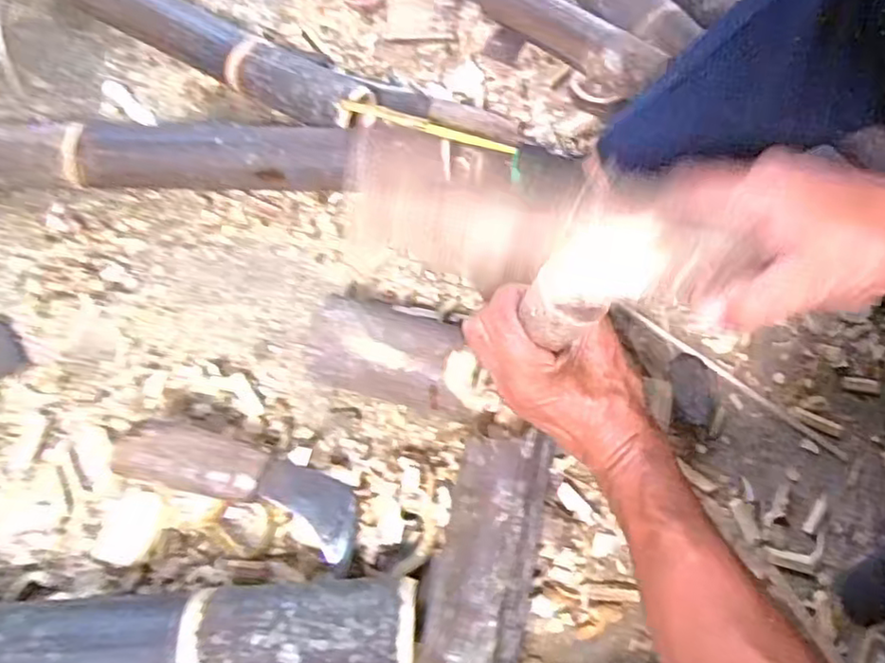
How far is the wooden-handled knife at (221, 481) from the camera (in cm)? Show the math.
Edge pixels: (116, 442), (355, 547)
Actual size parallel to the image plane ≈ 20.8 cm
Size in pixels = √((355 − 116)² + (547 − 442)²) = 261 px
Focal length ≈ 650 px
Distance from the camera = focal length × actual size ÷ size in pixels = 650 × 20.8 ÷ 261 = 51.8 cm
